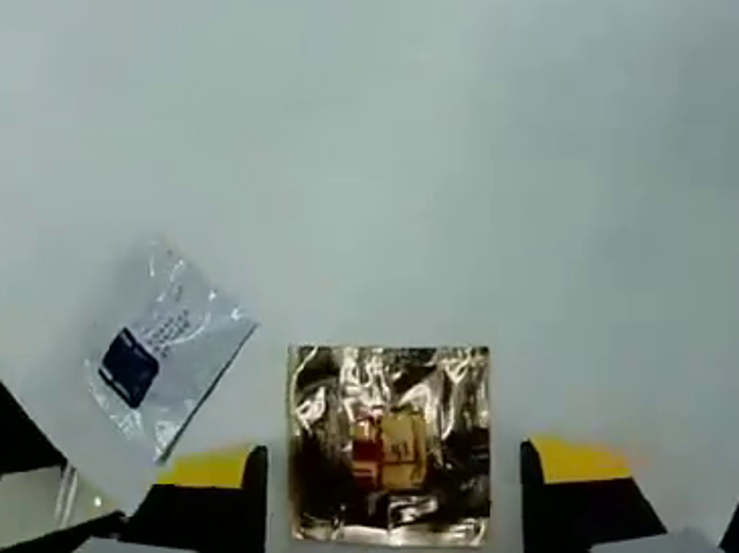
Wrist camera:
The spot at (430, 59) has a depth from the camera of 6 in.
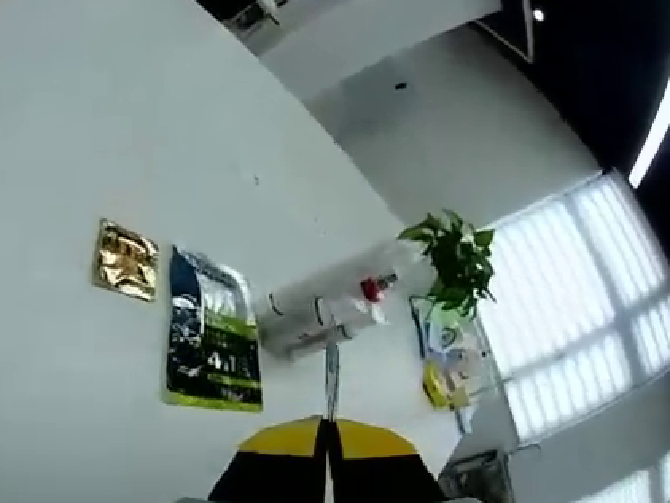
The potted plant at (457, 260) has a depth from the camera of 42 in.
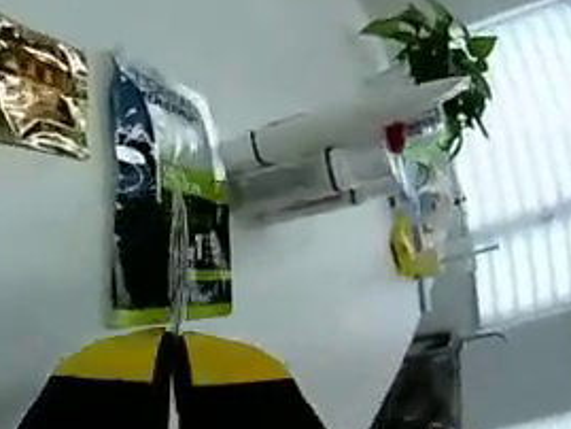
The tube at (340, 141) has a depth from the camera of 11 in.
